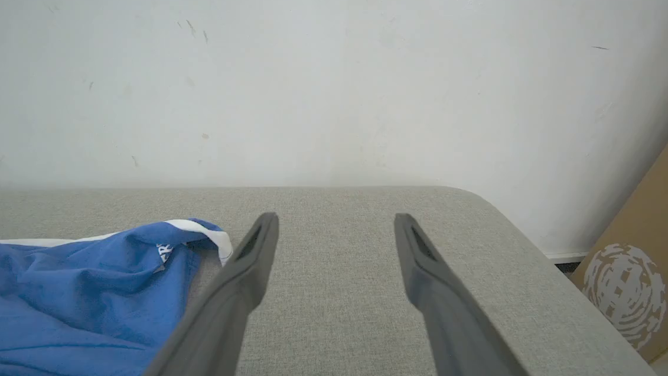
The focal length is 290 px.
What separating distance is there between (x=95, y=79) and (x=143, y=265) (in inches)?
13.80

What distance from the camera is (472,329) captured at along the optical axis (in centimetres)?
6.2

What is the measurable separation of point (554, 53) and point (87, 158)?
78.8 centimetres

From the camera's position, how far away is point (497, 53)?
46.0 centimetres

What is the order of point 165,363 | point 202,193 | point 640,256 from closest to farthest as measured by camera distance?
point 165,363 → point 202,193 → point 640,256

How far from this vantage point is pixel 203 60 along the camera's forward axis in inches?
17.05

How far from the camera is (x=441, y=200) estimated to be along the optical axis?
1.437 feet

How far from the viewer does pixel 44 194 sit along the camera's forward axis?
388mm

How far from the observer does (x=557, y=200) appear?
619mm

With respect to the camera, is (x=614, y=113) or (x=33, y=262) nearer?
(x=33, y=262)

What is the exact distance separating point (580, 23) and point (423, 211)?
0.394m

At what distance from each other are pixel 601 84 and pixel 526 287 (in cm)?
44.5

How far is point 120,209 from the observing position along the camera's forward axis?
1.182 ft

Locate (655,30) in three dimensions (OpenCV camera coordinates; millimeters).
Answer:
(537, -265, 457)

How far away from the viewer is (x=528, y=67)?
475 mm

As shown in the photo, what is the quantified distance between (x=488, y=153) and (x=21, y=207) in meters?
0.713

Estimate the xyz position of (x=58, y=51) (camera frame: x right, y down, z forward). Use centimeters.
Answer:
(-38.7, -19.2, 41.0)

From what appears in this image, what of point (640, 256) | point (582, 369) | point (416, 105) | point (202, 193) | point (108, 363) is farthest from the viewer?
point (640, 256)

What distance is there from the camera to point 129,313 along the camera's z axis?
0.693ft

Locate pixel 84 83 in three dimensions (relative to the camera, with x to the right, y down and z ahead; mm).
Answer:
(-367, -155, 434)

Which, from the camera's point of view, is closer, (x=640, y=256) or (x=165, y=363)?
(x=165, y=363)

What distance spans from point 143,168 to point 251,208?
0.868 feet

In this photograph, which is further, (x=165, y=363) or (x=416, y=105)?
(x=416, y=105)
